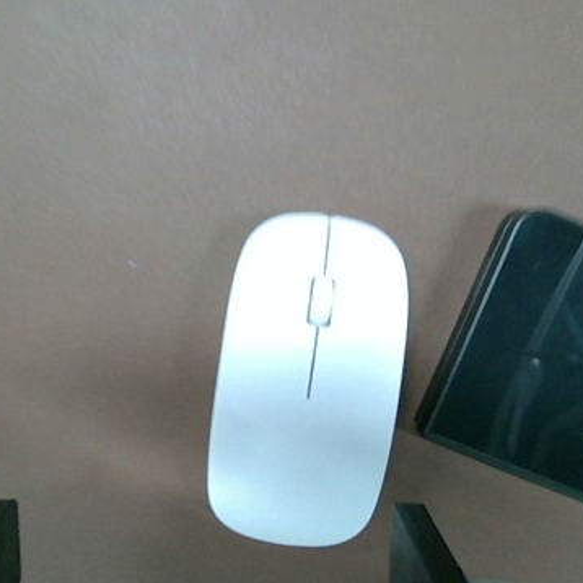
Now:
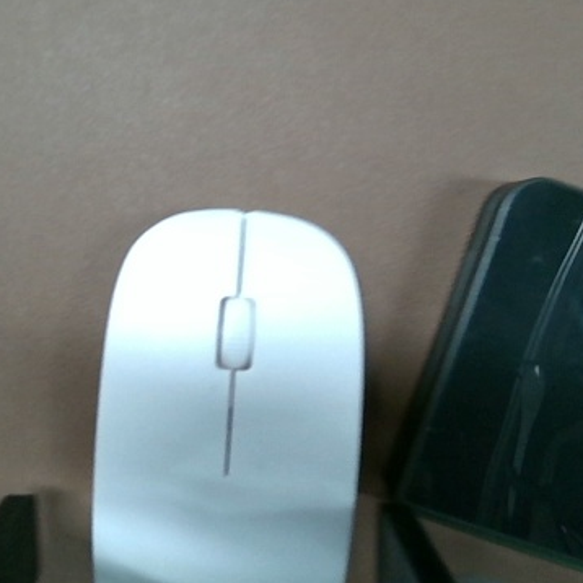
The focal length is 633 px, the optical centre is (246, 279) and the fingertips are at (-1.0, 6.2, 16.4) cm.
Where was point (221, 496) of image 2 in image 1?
[302, 413]
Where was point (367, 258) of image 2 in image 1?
[413, 255]
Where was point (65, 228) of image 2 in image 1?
[198, 220]
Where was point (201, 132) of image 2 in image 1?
[298, 156]
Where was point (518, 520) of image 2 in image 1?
[518, 460]
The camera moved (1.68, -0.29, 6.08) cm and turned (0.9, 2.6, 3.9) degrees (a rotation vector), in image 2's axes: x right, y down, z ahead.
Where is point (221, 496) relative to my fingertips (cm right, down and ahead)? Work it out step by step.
Same point in image 1: (302, 413)
Lens distortion: small
Without the rotation = (302, 413) rotated by (-0.9, -2.6, -3.9) degrees = (283, 420)
Shift in y = 420 − 496 = -76 px
Pixels from centre = 420 − 279 = 141 px
Depth = (focal length × move down − pixels from centre × move ahead) ÷ shift = (633 × (-0.29) − 141 × 6.08) ÷ (-76) = (-183.57 − 857.28) ÷ (-76) = -1040.85 ÷ (-76) = 13.7 cm
Right of the camera = (x − centre x) × depth ÷ focal length = (221 − 246) × 13.7 ÷ 633 = -0.5 cm
Down from the camera = (y − centre y) × depth ÷ focal length = (496 − 279) × 13.7 ÷ 633 = 4.7 cm
From the fingertips = (right, down, depth) − fingertips = (-0.5, 4.7, 13.7) − (-1.0, 6.2, 16.4) = (0.5, -1.5, -2.7) cm
Between the fingers? maybe
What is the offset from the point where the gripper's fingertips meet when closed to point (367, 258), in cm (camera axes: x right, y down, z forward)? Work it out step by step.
Same point in image 1: (413, 255)
Lens distortion: small, but the point shifts too little to triangulate reliably
Depth ≈ 15.8 cm
Right of the camera = (x − centre x) × depth ÷ focal length = (367 − 246) × 15.8 ÷ 633 = 3.0 cm
Down from the camera = (y − centre y) × depth ÷ focal length = (258 − 279) × 15.8 ÷ 633 = -0.5 cm
From the fingertips = (right, down, depth) − fingertips = (3.0, -0.5, 15.8) − (-1.0, 6.2, 16.4) = (4.0, -6.7, -0.6) cm
Between the fingers? no
